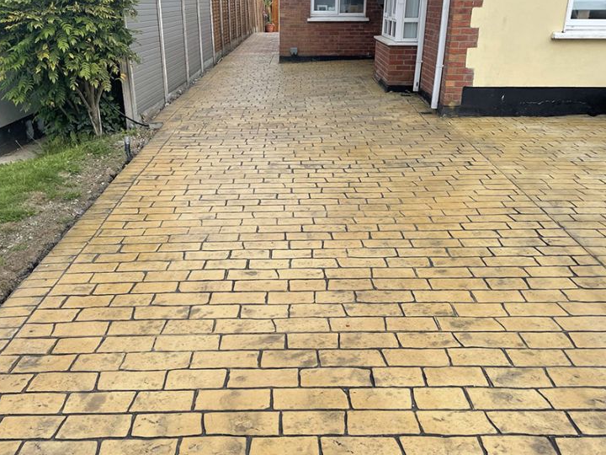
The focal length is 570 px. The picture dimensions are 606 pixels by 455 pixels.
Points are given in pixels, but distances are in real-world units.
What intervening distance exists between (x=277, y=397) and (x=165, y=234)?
7.70 ft

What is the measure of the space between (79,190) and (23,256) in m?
1.64

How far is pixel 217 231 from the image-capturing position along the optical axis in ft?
15.9

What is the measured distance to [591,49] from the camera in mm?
8652

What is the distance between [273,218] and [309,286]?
1.30 m

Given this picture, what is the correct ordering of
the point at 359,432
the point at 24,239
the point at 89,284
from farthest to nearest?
the point at 24,239
the point at 89,284
the point at 359,432

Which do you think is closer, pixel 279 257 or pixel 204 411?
pixel 204 411

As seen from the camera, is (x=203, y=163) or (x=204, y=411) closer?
(x=204, y=411)

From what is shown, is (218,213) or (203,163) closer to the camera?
(218,213)

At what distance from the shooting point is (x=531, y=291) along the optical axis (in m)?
3.87

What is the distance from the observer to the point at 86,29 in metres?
7.04

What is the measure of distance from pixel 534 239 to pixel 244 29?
24.1 metres

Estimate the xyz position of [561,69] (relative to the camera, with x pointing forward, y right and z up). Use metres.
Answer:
(8.75, 3.89, 2.37)

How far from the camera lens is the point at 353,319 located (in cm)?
351

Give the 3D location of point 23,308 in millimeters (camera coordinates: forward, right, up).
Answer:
(3681, -1818, -528)

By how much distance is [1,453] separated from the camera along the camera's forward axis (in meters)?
2.50

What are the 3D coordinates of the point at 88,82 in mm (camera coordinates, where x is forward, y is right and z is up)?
(7614, -2844, 1925)

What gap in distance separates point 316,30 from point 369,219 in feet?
42.4

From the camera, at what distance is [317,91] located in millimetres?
11685

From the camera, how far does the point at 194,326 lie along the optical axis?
3.45 meters

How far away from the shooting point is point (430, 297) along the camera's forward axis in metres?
3.80

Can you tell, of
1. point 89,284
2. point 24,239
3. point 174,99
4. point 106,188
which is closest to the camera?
point 89,284

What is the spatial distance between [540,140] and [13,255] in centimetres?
648
